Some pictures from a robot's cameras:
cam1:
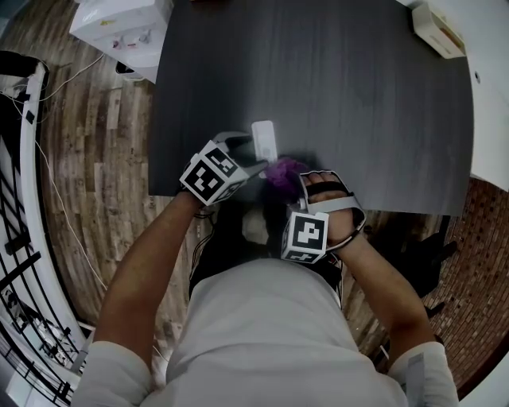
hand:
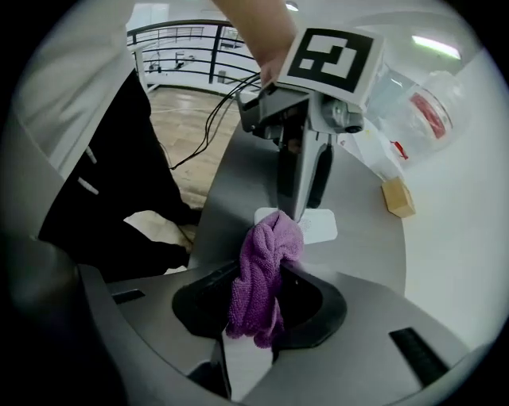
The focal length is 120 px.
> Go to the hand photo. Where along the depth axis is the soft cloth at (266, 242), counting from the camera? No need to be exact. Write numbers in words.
ten centimetres
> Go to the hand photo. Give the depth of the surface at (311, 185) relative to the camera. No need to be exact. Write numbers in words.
twelve centimetres
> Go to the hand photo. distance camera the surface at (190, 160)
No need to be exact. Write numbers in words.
ninety-three centimetres
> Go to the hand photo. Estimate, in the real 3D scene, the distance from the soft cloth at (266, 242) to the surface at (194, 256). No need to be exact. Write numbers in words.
eight centimetres
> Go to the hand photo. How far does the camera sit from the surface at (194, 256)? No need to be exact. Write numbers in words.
twelve centimetres
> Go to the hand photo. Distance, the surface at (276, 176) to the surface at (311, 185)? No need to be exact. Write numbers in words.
eight centimetres
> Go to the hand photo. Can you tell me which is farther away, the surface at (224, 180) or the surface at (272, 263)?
the surface at (224, 180)
